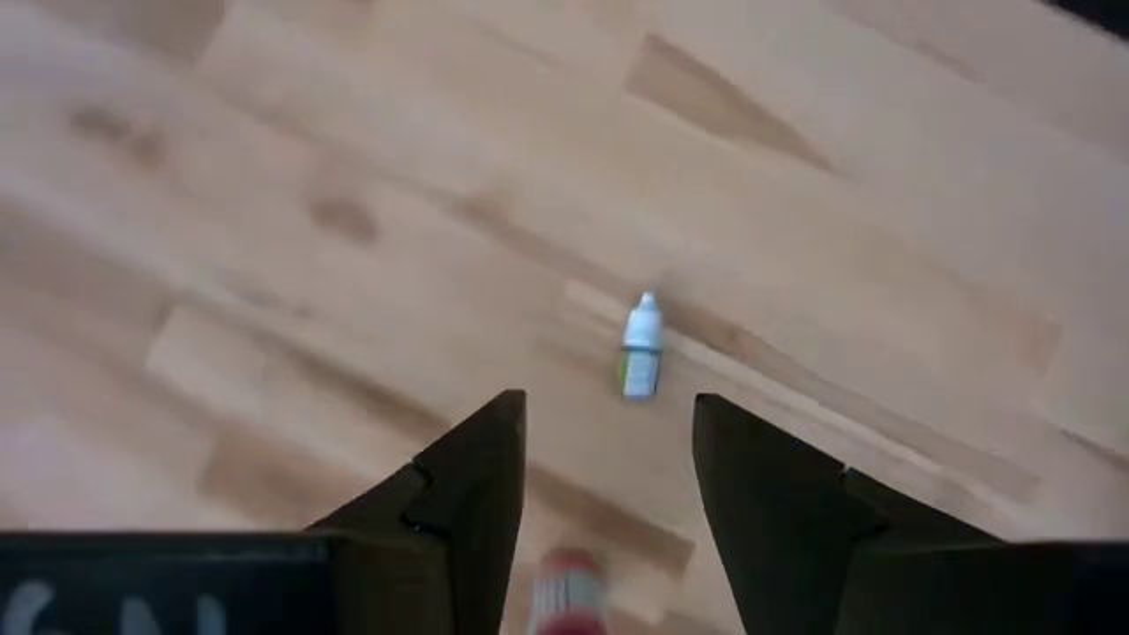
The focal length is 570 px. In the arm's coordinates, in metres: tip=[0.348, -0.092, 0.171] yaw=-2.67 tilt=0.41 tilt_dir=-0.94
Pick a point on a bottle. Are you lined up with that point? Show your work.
Bottle: at (644, 320)
Spot straight below the gripper: (616, 383)
Offset right in the image ≈ 0.014 m
Offset up in the image ≈ 0.030 m
Image right, in the arm's axes = (cos(yaw), sin(yaw)) = (cos(-2.67), sin(-2.67)) = (-0.891, -0.454)
Image up, in the arm's axes = (-sin(yaw), cos(yaw)) = (0.454, -0.891)
Move = offset right · image right + offset up · image up = 0.014 · (-0.891, -0.454) + 0.030 · (0.454, -0.891) = (0.001, -0.033) m
Target = tip + move = (0.348, -0.092) + (0.001, -0.033) = (0.349, -0.125) m
Distance to move = √(0.001² + (-0.033)²) = 0.033 m
Lined up (within 0.02 m)? 0.033 ≥ 0.02, so no
